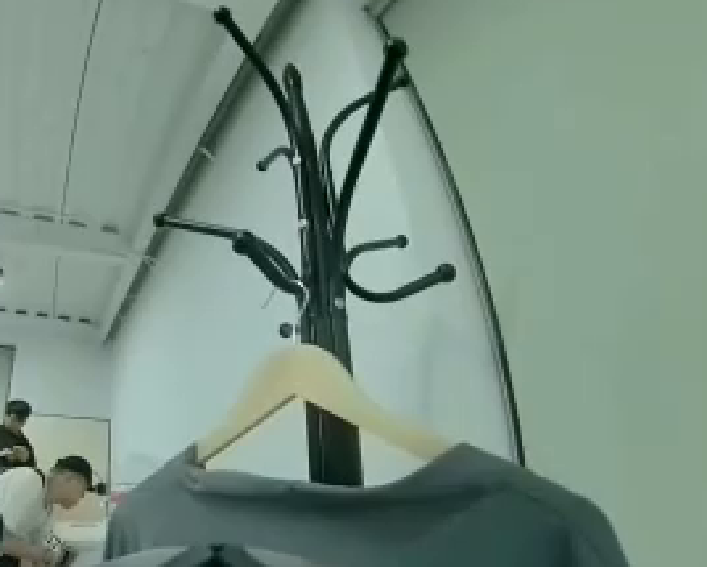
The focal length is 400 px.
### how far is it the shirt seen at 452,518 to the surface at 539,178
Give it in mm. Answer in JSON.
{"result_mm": 734}

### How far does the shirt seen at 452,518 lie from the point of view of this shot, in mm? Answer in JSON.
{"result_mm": 239}

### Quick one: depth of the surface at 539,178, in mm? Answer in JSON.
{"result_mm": 805}

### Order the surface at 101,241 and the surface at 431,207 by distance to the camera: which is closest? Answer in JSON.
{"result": "surface at 431,207"}

